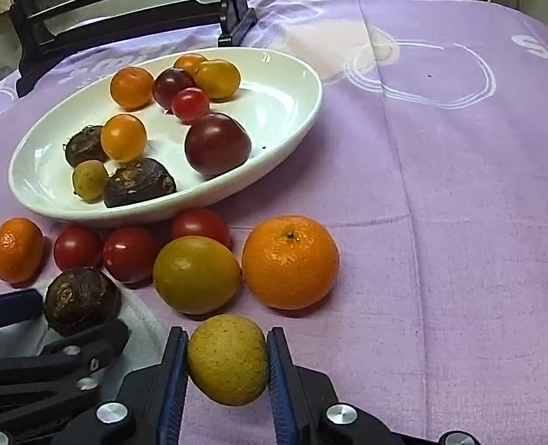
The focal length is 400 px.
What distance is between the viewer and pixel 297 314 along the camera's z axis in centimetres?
18.5

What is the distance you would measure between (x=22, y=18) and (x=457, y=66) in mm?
612

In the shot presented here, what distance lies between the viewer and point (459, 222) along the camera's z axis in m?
0.209

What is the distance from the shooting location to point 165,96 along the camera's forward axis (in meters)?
0.321

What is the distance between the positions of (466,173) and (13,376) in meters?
0.264

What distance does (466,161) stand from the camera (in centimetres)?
24.4

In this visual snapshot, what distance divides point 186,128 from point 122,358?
0.201m

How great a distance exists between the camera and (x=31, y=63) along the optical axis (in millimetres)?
512

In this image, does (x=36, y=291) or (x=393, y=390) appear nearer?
(x=393, y=390)

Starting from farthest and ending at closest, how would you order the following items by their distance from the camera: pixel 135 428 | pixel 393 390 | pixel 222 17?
pixel 222 17 → pixel 393 390 → pixel 135 428

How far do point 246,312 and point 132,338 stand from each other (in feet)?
0.193

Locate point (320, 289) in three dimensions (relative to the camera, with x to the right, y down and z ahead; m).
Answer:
(0.021, 0.029, 0.171)

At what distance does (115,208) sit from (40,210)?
0.190 ft

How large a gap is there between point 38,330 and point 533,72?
47.6 centimetres

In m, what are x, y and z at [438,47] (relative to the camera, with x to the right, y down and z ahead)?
(0.181, -0.189, 0.371)

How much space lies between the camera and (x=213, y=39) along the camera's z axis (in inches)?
18.96

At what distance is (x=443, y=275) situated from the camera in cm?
18.7

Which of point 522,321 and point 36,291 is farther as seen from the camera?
point 36,291

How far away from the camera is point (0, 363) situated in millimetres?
105

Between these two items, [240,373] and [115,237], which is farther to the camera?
[115,237]

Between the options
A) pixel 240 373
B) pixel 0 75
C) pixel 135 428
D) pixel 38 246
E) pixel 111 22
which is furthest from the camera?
pixel 0 75

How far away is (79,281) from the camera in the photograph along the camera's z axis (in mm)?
185

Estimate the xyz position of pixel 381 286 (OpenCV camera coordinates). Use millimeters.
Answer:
(54, 31, 189)
